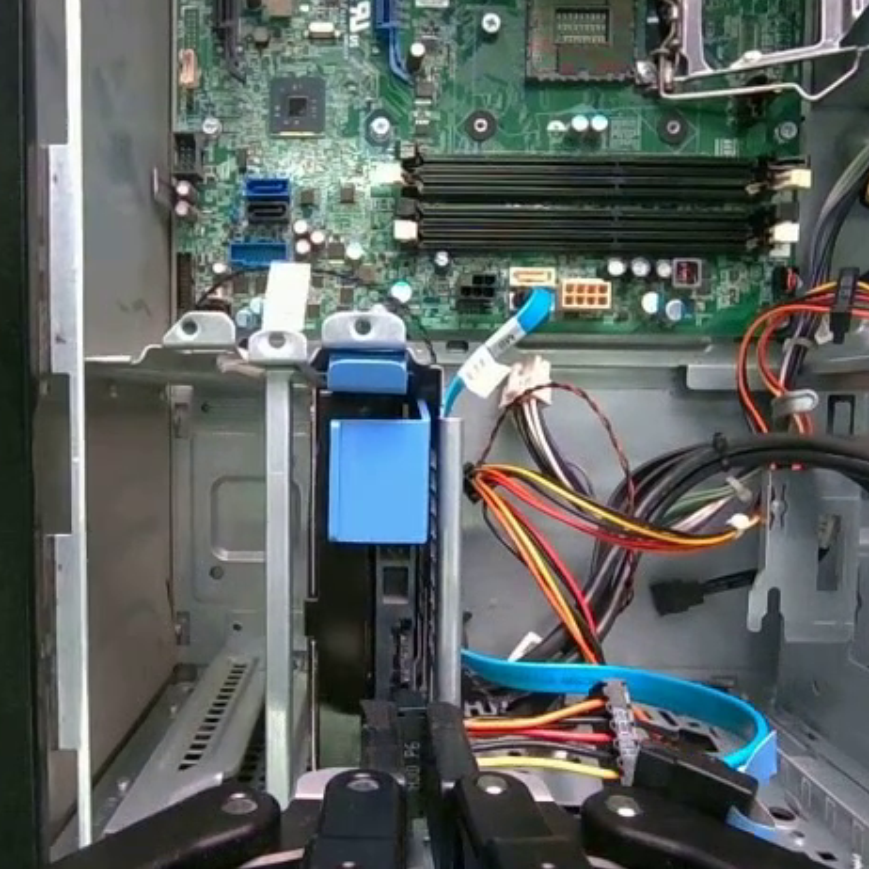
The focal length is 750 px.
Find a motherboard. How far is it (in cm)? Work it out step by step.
Location: (458, 149)
Opposite edges: (172, 162), (790, 162)
Apparent size = 790 - 172 = 618 px
Actual size ~ 23.3 cm
Depth = focal length * actual size / apparent size = 750 * 23.3 / 618 = 28.3 cm
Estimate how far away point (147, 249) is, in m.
0.267
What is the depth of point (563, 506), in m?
0.239
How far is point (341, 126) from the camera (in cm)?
28.7
